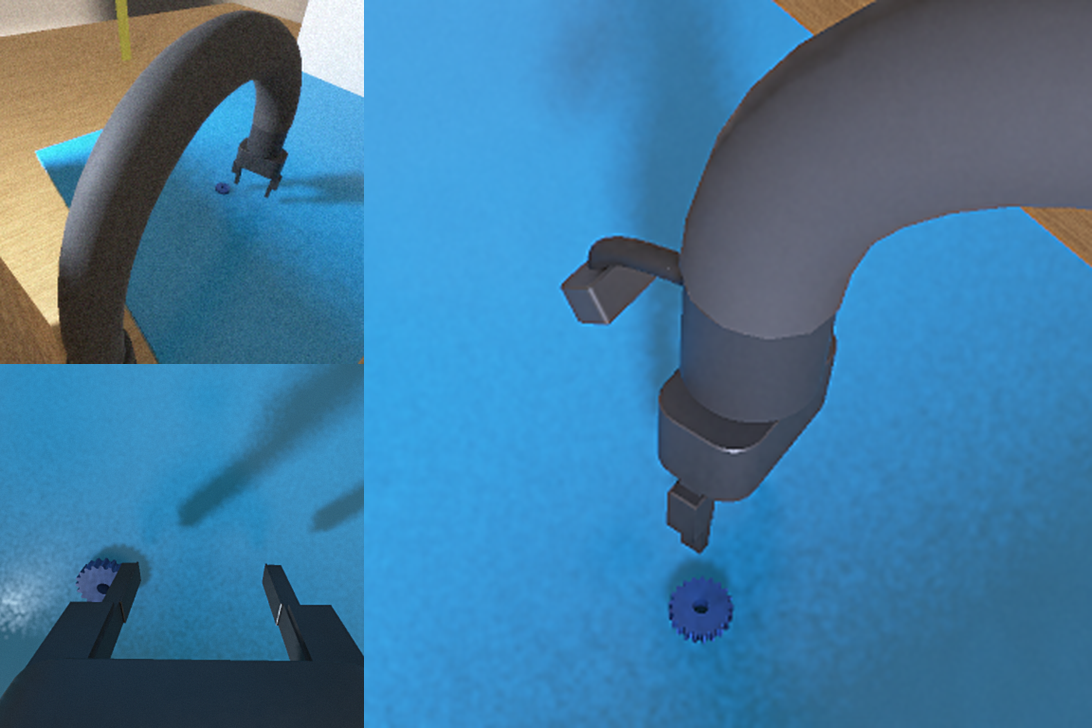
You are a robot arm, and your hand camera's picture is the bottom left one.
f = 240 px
Distance of the gear at [95, 577] from the lens? Answer: 149 mm
how much behind point [94, 440] is point [258, 650] Answer: 64 mm
How far away from the viewer does point [156, 407] sit? Answer: 109 mm
